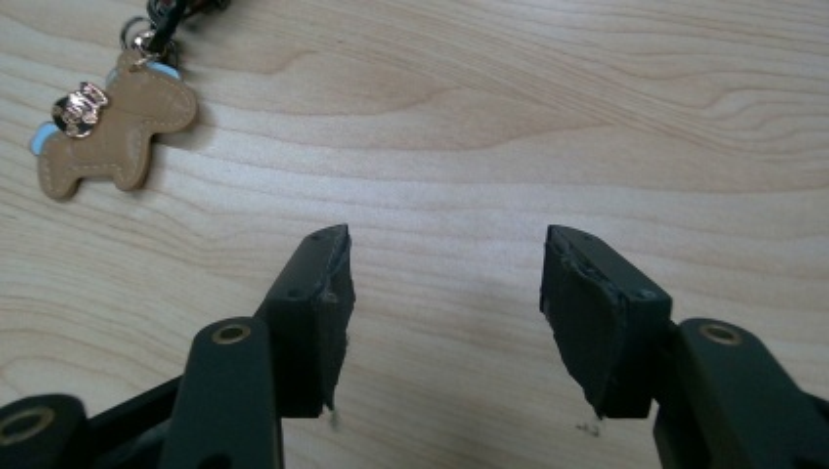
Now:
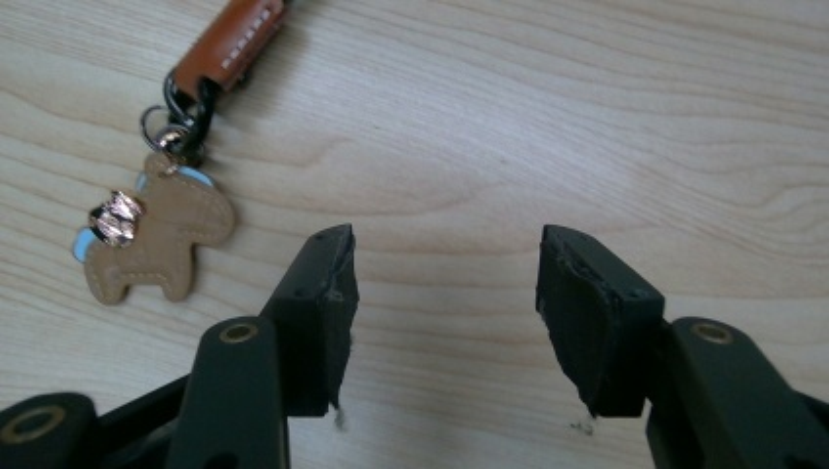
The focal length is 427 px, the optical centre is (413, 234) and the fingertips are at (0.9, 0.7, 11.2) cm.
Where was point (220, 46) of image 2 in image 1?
out of view
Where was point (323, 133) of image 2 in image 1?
[290, 47]
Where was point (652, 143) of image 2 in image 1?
[598, 55]
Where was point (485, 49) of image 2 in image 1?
out of view
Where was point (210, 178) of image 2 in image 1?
[178, 73]
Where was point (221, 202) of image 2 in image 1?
[187, 94]
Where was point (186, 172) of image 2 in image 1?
[157, 68]
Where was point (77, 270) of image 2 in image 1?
[30, 168]
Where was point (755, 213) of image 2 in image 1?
[705, 114]
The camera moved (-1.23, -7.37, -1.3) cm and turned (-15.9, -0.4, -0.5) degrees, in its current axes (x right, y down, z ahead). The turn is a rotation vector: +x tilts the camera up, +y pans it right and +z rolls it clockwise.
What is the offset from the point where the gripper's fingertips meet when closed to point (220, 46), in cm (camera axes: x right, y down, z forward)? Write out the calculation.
Same point in image 1: out of view, so can't triangulate
Depth ≈ 12.2 cm
Right of the camera = (x − centre x) × depth / focal length = (220 − 413) × 12.2 / 427 = -5.5 cm
Down from the camera = (y − centre y) × depth / focal length = (46 − 234) × 12.2 / 427 = -5.4 cm
Offset = (right, down, depth) − fingertips = (-5.5, -5.4, 12.2) − (0.9, 0.7, 11.2) = (-6.4, -6.1, 1.0) cm
Would closing now pinch that exact spot? no
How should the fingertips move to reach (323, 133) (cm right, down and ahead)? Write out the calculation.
Same point in image 1: (290, 47)
Lens distortion: small
With the camera's turn undone = (290, 47) rotated by (15.9, 0.4, 0.5) degrees = (273, -119)
Parallax in y = -119 − 133 = -252 px
Pixels from centre = -119 − 234 = -353 px
Depth = (focal length × move down − pixels from centre × move ahead) / parallax = (427 × (-7.37) − (-353) × (-1.3)) / (-252) = (-3146.99 − 458.9) / (-252) = -3605.89 / (-252) = 14.3 cm
Right of the camera = (x − centre x) × depth / focal length = (323 − 413) × 14.3 / 427 = -3.0 cm
Down from the camera = (y − centre y) × depth / focal length = (133 − 234) × 14.3 / 427 = -3.4 cm
Offset = (right, down, depth) − fingertips = (-3.0, -3.4, 14.3) − (0.9, 0.7, 11.2) = (-3.9, -4.1, 3.1) cm
Would closing now pinch that exact spot? no
